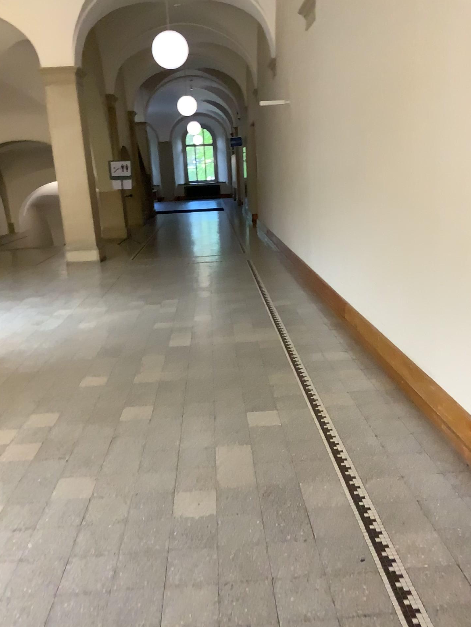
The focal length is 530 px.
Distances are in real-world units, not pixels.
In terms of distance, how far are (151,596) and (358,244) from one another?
3381 millimetres

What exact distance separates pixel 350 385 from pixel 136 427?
1485 millimetres

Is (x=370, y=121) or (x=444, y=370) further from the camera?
(x=370, y=121)

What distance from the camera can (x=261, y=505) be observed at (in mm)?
2388

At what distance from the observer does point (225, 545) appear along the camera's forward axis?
7.07 feet

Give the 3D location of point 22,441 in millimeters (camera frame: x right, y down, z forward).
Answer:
(-1241, 750, 3086)

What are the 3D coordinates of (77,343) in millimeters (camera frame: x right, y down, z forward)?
(-1436, 271, 4784)

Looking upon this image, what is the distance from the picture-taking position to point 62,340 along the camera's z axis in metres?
4.87

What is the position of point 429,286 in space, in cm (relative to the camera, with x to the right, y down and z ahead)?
(115, -16, 313)

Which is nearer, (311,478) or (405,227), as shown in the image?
(311,478)

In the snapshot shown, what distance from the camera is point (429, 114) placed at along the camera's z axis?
2968 millimetres

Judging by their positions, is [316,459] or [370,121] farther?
[370,121]

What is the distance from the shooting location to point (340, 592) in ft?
6.22

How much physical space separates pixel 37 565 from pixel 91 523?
0.94 ft

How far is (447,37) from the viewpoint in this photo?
2.68 metres

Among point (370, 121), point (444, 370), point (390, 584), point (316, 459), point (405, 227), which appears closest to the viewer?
point (390, 584)

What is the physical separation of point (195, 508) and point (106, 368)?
2.03m

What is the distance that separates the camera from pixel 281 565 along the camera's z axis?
2.03m

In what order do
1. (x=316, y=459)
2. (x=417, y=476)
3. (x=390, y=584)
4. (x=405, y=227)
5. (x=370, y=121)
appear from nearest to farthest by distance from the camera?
(x=390, y=584)
(x=417, y=476)
(x=316, y=459)
(x=405, y=227)
(x=370, y=121)

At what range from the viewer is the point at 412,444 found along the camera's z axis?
284 centimetres

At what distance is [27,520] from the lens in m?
2.36

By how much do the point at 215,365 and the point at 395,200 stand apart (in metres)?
1.81

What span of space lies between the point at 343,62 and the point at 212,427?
3514mm
